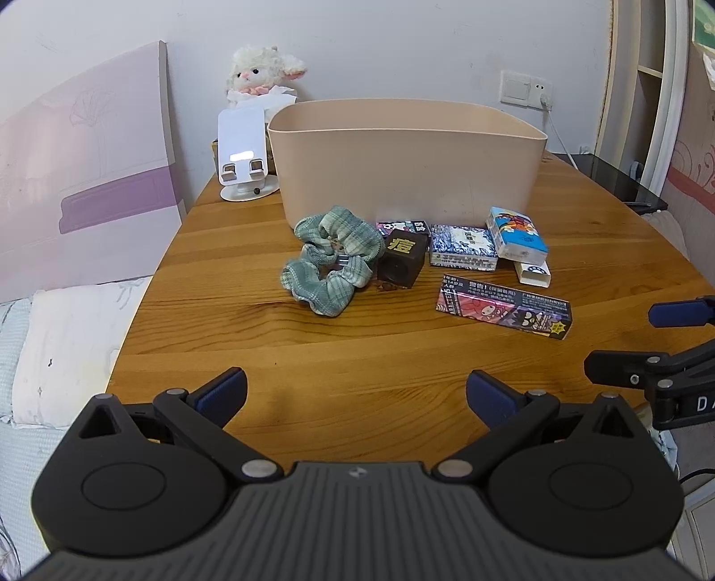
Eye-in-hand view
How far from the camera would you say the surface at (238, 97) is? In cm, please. approx. 52.9 cm
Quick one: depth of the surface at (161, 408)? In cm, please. approx. 8.0 cm
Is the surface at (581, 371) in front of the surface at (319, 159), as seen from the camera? yes
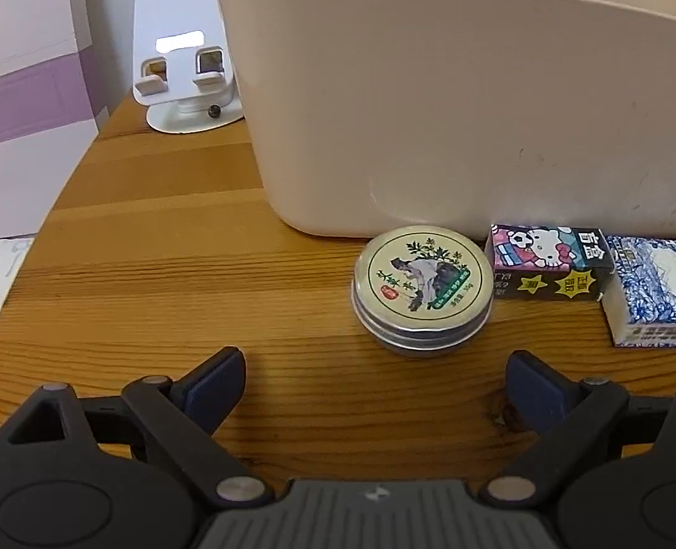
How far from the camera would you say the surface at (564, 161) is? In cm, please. approx. 15.3 cm
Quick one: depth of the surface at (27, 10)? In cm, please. approx. 41.3 cm
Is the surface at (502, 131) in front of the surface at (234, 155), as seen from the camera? yes
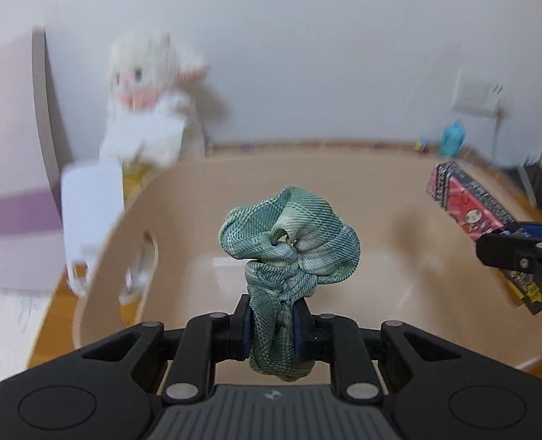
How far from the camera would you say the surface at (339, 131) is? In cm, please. approx. 56.9 cm
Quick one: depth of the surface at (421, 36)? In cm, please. approx. 45.1 cm
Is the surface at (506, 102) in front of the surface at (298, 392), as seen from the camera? no
